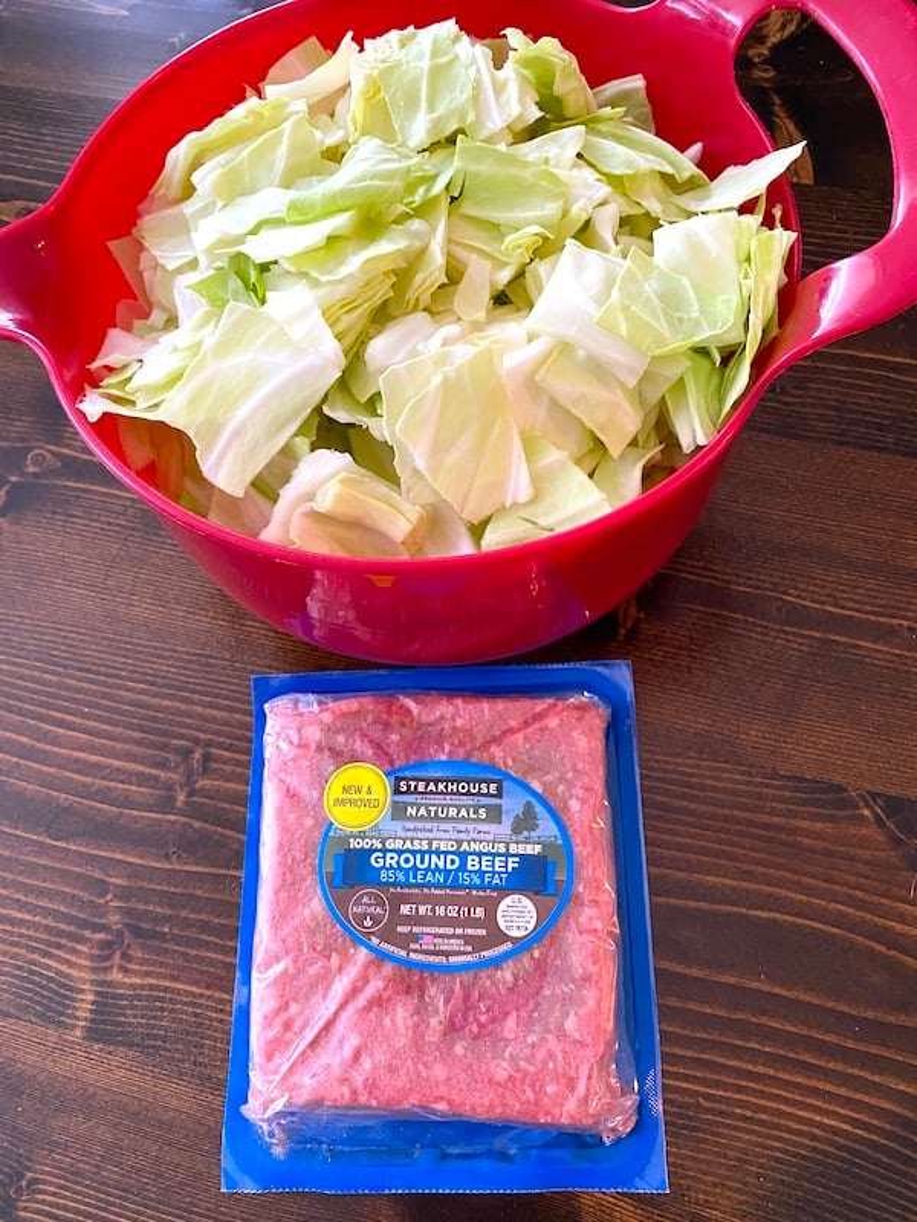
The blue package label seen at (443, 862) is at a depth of 64.9 centimeters.
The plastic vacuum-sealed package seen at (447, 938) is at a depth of 63.7 centimeters.
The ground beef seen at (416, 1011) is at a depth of 62.8 centimeters.
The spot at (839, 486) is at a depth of 73.1 centimeters.
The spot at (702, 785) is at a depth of 67.8 centimeters.
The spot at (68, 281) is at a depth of 67.3 centimeters.
